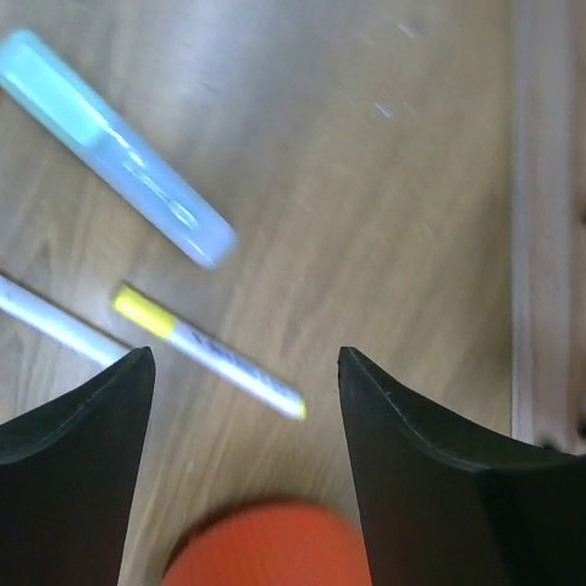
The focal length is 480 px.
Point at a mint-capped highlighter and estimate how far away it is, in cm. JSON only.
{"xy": [25, 67], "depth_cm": 17.3}
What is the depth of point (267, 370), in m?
0.265
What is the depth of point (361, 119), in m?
0.234
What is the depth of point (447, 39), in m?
0.234
